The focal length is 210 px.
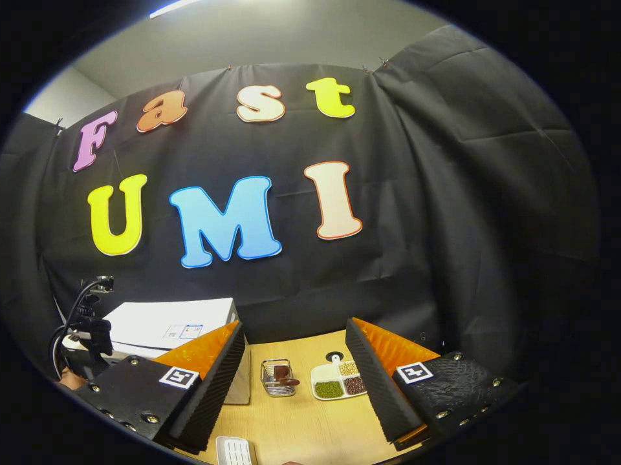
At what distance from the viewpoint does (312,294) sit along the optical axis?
26.90 inches

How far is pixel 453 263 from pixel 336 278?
430 millimetres

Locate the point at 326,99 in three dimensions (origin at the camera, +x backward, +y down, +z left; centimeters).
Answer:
(-67.1, -61.0, -8.1)

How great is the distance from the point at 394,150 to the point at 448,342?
0.902 m

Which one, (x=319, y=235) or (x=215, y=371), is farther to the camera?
(x=319, y=235)

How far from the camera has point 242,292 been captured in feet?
2.074

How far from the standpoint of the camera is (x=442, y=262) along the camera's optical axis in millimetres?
626

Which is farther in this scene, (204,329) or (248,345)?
(248,345)

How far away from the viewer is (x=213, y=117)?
22.35 inches

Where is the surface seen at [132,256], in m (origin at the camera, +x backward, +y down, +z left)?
(-0.507, 0.089, 0.608)

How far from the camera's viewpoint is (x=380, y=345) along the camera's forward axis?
99 mm

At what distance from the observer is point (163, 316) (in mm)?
395

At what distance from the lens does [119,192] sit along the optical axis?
472mm

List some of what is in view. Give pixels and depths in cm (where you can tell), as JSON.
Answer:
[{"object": "microwave", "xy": [167, 321], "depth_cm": 37.1}, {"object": "small wire basket", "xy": [278, 377]}]

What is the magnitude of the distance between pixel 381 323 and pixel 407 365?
2.534ft

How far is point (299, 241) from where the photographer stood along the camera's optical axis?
675 mm

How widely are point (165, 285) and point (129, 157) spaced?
54.6 cm

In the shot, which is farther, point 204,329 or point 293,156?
point 293,156
